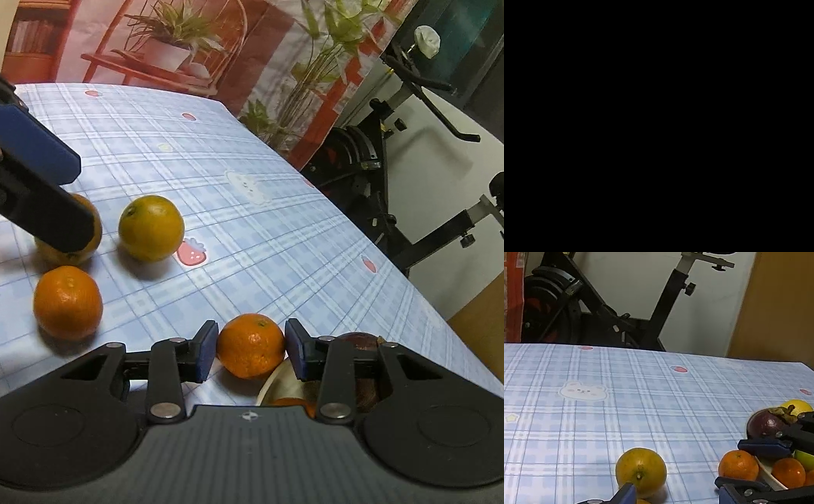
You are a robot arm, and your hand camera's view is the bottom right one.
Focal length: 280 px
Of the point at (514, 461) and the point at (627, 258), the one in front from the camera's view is the point at (514, 461).
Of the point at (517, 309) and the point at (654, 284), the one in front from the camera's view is the point at (517, 309).
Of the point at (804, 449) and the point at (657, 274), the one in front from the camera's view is the point at (804, 449).
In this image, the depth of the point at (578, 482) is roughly 8.7 in.
